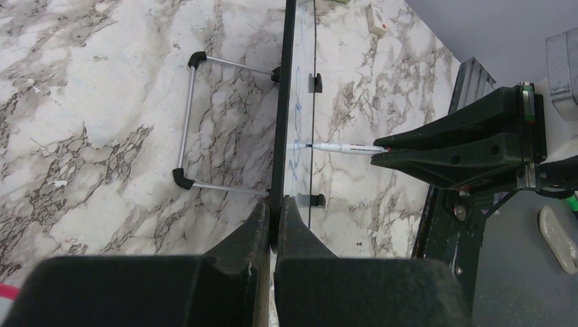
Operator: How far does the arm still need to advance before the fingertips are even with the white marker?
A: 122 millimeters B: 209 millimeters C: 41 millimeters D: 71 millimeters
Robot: A
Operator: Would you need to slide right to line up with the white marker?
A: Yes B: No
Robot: A
